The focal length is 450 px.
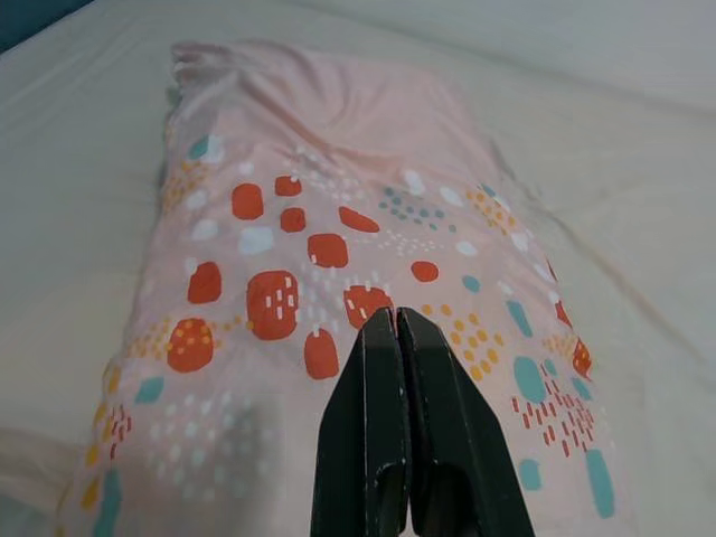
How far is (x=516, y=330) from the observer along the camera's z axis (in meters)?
0.302

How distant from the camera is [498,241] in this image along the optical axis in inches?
14.71

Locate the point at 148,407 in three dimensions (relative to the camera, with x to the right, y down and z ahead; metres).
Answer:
(-0.117, 0.082, 0.252)

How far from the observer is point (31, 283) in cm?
42.7

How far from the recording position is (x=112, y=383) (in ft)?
0.903

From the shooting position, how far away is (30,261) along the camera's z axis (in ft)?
1.453

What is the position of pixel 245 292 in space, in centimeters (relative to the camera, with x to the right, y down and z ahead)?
(-7.0, 1.9, 28.4)

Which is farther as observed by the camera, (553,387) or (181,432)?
(553,387)

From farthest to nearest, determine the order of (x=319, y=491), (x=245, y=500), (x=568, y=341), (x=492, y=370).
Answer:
(x=568, y=341)
(x=492, y=370)
(x=245, y=500)
(x=319, y=491)

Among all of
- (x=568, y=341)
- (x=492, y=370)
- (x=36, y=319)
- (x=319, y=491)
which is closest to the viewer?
(x=319, y=491)

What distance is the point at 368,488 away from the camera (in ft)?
0.209

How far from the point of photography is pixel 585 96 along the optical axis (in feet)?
2.769

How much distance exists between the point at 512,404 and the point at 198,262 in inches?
8.63

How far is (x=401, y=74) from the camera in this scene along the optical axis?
0.515 m

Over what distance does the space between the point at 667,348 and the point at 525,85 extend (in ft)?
1.822

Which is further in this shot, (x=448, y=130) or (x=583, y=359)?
(x=448, y=130)

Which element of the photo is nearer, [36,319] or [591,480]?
[591,480]

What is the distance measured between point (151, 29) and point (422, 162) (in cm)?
67.1

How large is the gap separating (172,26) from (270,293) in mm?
761

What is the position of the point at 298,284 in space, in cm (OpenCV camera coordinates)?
(-3.8, 1.4, 28.6)

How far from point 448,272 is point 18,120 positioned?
1.970 ft

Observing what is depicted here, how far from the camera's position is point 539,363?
0.294m

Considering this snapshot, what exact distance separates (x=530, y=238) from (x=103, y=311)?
0.396 meters
